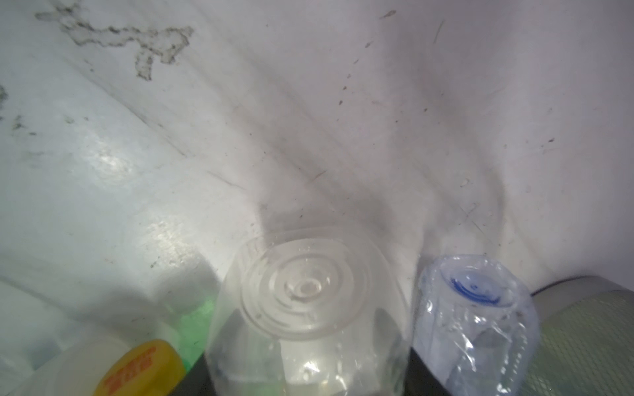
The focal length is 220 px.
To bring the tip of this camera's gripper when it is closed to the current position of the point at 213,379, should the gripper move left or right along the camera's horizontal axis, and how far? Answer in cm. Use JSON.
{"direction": "left", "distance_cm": 2.7}

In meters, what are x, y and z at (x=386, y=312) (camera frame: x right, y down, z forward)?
(0.051, 0.074, 0.150)

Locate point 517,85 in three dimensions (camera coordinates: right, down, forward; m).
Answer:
(0.115, -0.057, 0.124)

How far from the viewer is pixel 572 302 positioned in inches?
6.81

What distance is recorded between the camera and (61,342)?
113 millimetres

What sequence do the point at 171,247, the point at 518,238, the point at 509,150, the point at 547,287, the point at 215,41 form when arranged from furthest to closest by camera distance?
the point at 547,287
the point at 518,238
the point at 509,150
the point at 171,247
the point at 215,41

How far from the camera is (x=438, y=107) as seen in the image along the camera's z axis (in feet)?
0.39

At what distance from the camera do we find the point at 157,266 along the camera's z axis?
111mm

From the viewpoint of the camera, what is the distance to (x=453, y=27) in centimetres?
10.6

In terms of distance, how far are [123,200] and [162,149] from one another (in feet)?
0.09

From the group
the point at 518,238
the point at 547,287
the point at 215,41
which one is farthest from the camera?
the point at 547,287

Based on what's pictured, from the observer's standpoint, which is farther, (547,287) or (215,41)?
(547,287)

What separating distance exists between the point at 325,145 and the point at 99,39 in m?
0.09

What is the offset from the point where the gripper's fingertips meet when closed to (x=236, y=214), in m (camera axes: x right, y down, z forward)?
(-0.037, -0.041, 0.018)

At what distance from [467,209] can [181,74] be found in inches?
6.76

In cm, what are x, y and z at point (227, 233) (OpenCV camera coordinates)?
(-4.3, 1.8, 11.4)

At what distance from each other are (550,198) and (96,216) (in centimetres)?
27.2

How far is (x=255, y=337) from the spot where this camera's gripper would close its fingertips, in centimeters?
2.4

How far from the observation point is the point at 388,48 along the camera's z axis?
0.337 feet

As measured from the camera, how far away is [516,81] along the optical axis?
123 mm

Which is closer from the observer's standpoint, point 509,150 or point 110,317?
point 110,317

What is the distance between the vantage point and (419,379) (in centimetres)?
6.0

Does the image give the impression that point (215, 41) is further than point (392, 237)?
No

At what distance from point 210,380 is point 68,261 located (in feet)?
0.31

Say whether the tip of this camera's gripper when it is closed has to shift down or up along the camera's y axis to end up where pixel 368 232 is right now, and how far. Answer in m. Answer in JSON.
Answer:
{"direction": "up", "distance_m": 0.030}

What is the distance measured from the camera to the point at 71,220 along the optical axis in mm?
96

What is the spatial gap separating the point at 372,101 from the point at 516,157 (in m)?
0.11
